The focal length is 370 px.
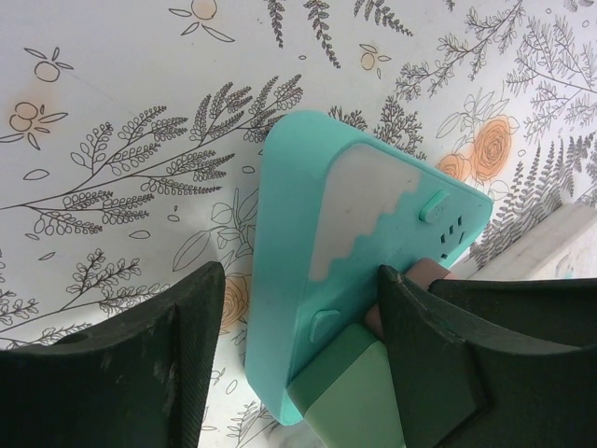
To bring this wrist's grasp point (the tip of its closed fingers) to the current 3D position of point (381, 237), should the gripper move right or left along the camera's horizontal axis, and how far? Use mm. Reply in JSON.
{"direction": "right", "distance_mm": 31}

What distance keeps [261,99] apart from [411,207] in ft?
0.233

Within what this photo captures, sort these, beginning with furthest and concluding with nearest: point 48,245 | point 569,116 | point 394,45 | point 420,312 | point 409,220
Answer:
point 569,116
point 394,45
point 409,220
point 48,245
point 420,312

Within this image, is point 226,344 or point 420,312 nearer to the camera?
point 420,312

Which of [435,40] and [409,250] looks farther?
[435,40]

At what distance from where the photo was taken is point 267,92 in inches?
5.56

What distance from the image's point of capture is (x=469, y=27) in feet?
0.605

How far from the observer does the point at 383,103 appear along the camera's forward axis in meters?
0.172

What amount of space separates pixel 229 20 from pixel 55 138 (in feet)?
0.226

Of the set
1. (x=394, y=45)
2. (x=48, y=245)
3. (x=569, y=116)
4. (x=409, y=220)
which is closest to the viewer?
(x=48, y=245)

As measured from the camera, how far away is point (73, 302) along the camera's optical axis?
0.130 metres

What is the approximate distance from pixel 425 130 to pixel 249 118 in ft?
0.332

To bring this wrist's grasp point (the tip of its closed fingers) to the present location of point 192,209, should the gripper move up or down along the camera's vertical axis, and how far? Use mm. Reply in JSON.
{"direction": "up", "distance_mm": 25}

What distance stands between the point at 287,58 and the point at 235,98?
0.027 metres

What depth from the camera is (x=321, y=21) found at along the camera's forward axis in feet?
0.469

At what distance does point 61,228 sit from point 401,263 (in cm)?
12.7

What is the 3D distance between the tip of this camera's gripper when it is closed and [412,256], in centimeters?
5.0

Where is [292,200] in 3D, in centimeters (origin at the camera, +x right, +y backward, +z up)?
(-0.1, -11.5, 0.8)

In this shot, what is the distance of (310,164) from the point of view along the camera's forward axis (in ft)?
0.349

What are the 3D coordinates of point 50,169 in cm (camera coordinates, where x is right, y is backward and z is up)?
(-7.6, -11.3, 1.7)

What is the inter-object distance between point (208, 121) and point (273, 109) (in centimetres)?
2.7

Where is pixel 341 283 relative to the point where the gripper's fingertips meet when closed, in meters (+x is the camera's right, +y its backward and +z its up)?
(0.016, 0.017, -0.002)

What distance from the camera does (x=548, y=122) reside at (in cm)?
25.2

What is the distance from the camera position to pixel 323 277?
0.124 metres

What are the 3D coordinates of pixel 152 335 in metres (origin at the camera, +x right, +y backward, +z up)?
(-0.031, -0.079, -0.024)

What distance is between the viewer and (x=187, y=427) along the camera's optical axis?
103 mm
